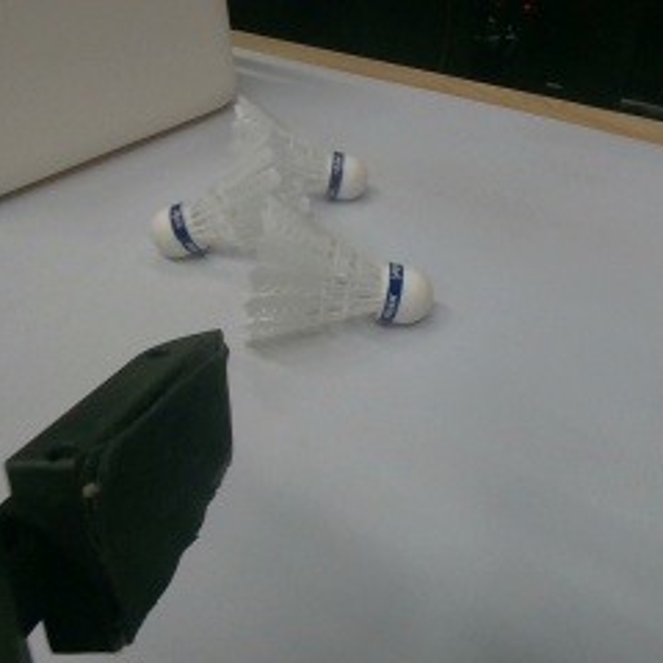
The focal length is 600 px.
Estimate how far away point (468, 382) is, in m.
0.25
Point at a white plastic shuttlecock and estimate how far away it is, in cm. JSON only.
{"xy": [319, 283], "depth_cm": 24.3}
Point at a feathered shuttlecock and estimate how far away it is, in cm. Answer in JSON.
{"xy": [214, 222], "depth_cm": 29.1}
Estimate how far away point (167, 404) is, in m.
0.07
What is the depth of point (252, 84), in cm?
50.9
